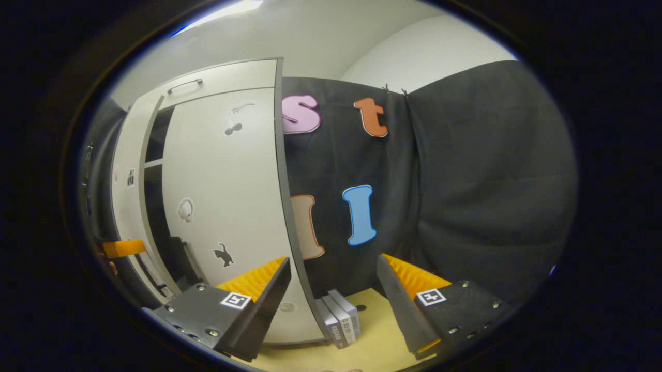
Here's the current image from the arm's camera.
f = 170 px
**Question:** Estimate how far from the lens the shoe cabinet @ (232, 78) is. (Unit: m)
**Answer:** 0.248

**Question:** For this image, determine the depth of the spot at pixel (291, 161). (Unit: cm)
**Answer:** 61.0

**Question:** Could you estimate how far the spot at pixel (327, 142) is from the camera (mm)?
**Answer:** 657

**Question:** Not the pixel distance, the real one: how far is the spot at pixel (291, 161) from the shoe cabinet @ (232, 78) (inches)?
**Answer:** 16.0

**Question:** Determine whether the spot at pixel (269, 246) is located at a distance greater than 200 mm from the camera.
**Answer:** yes

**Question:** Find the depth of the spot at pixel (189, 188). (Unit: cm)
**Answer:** 21.0

